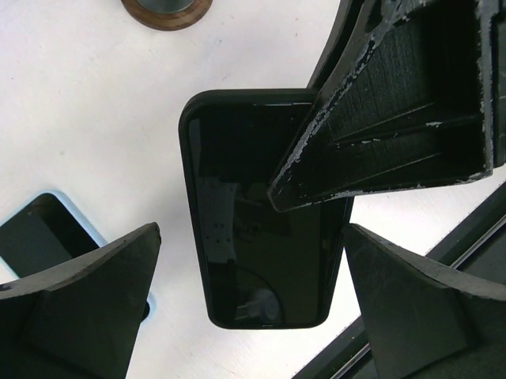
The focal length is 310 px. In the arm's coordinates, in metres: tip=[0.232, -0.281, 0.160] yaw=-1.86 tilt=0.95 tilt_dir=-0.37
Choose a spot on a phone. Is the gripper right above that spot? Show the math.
Phone: at (269, 262)
Spot straight below the gripper: (251, 230)
Offset right in the image ≈ 0.010 m
Offset up in the image ≈ -0.017 m
Image right, in the arm's axes = (cos(yaw), sin(yaw)) = (cos(-1.86), sin(-1.86)) = (-0.285, -0.958)
Image up, in the arm's axes = (-sin(yaw), cos(yaw)) = (0.958, -0.285)
Move = offset right * image right + offset up * image up = 0.010 * (-0.285, -0.958) + (-0.017) * (0.958, -0.285) = (-0.019, -0.005) m
Target = tip + move = (0.232, -0.281) + (-0.019, -0.005) = (0.213, -0.286) m
Distance to move = sqrt((-0.019)^2 + (-0.005)^2) = 0.01965 m
Lined up (within 0.02 m)? 0.01965 < 0.02, so yes
